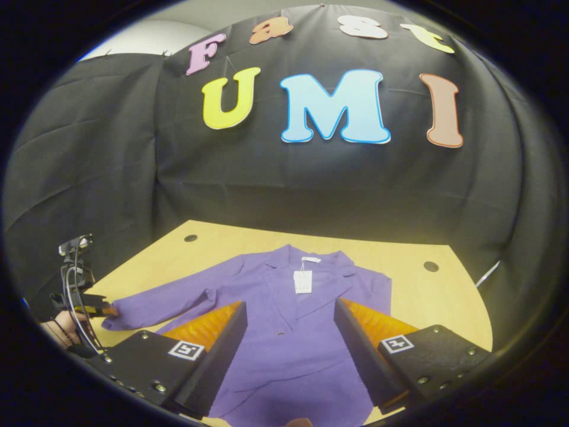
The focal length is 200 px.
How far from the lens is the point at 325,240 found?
0.621 m

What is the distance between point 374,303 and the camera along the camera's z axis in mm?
321

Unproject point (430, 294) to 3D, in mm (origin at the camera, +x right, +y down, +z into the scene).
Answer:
(361, 224, 326)

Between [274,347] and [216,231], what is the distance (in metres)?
0.546

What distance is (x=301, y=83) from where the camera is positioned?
1.594ft

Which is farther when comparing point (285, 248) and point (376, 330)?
point (285, 248)

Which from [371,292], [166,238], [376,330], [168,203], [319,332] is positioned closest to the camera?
[376,330]

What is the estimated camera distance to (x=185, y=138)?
0.719 m

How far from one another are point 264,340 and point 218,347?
25.4cm

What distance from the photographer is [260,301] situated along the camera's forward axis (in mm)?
362

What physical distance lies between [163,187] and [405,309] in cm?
116.4

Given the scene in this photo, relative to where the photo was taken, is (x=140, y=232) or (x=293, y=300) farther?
(x=140, y=232)

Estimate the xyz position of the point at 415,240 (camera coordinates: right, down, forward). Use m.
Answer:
(0.471, 0.106, 0.560)

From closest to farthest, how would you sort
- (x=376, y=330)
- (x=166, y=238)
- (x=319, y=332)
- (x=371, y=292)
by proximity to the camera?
(x=376, y=330), (x=319, y=332), (x=371, y=292), (x=166, y=238)

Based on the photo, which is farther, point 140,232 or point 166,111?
point 140,232

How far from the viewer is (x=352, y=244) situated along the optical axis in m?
0.591

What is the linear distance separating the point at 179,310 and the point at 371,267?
492 millimetres

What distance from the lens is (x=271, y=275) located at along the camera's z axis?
1.464 ft

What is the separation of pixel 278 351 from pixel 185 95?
109.2 centimetres

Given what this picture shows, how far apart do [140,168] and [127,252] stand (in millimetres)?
582

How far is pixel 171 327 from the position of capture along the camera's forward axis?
0.261 meters

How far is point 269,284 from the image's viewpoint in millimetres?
417

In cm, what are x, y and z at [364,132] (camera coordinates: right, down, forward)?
(24.1, -27.8, 49.0)
